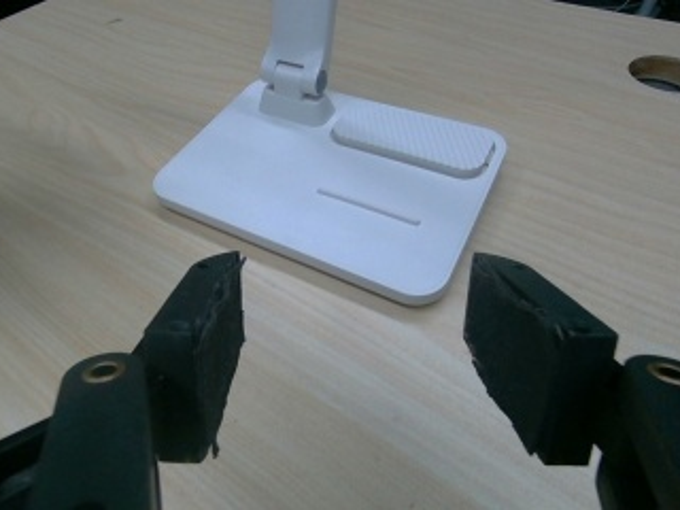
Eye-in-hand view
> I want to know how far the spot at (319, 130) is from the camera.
roughly 27.1 cm
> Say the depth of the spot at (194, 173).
roughly 25.4 cm
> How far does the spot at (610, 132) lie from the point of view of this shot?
roughly 29.0 cm
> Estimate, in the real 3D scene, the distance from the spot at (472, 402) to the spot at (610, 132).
roughly 20.5 cm
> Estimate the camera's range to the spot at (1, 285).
roughly 22.1 cm
